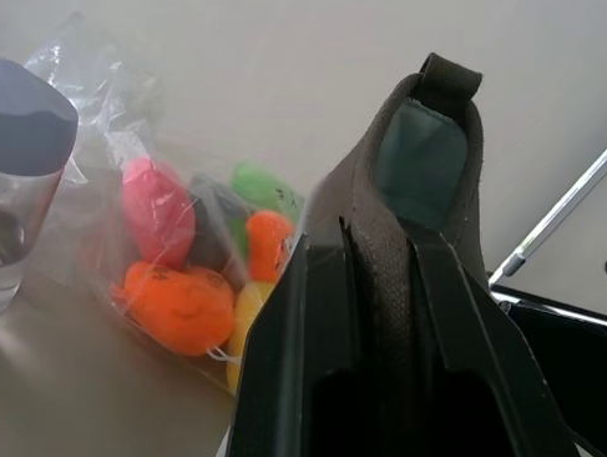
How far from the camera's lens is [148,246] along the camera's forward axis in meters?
0.362

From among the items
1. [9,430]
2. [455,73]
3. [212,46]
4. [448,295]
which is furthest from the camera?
[212,46]

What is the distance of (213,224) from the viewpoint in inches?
14.88

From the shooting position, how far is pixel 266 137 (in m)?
0.581

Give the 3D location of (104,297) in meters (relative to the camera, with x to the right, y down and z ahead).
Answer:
(-0.148, 0.052, 0.372)

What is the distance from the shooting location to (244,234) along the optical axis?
40.0cm

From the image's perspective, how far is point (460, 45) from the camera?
626 millimetres

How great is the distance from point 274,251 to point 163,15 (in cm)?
24.5

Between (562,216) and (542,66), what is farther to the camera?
(562,216)

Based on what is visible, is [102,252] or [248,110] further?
[248,110]

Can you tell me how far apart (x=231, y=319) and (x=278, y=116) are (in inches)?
11.35

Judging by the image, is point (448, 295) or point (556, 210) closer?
point (448, 295)

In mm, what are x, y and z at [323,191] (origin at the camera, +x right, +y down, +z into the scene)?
(5, -9, 126)

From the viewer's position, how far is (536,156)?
2.738 feet

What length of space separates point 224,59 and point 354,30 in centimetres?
15.7

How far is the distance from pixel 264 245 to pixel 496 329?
13.56 inches

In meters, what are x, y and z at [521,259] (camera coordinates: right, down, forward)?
(0.443, 0.063, 0.977)

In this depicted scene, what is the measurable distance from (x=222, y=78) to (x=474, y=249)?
0.448m

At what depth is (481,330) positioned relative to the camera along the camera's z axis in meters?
0.063

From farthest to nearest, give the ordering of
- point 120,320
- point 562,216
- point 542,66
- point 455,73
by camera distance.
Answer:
point 562,216 → point 542,66 → point 120,320 → point 455,73

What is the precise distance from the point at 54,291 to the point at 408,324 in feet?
1.159

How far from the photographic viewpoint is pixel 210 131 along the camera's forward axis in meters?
0.540

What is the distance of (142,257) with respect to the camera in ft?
1.194
